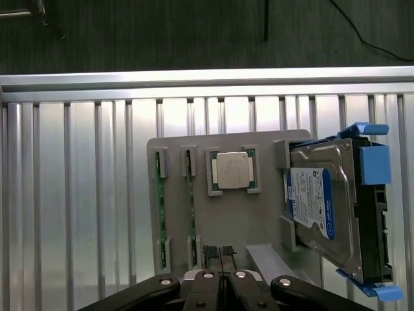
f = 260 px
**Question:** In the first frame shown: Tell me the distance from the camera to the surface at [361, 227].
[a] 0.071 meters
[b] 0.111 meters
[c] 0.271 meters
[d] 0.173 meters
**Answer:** d

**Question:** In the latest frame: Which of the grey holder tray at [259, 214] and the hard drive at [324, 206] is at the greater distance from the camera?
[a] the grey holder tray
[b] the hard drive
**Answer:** a

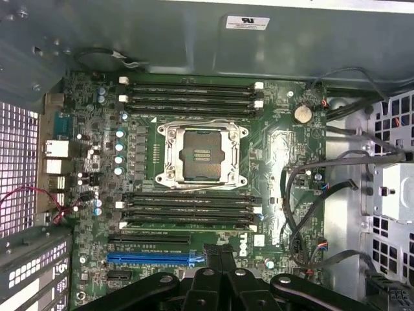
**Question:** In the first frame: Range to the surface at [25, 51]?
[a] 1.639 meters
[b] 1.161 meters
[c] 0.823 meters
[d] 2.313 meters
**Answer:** b

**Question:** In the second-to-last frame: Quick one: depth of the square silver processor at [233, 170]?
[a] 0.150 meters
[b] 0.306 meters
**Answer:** b

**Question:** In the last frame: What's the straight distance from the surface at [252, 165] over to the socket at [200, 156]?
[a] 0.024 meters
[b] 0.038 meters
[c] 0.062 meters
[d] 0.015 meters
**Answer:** c

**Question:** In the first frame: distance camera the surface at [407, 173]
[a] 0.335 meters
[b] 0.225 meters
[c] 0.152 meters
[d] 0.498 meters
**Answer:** a

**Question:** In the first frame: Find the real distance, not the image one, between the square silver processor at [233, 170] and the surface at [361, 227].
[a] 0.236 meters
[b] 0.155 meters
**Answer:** b

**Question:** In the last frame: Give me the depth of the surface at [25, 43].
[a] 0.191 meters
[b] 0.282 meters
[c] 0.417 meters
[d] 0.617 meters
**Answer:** a

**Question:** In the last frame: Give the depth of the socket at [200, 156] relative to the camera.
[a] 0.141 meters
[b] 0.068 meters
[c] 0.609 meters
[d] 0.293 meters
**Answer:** d

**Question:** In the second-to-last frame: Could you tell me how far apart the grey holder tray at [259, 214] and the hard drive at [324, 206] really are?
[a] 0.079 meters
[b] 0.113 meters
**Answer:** b

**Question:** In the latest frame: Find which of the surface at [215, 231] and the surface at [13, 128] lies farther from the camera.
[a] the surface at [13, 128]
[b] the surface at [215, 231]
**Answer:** b

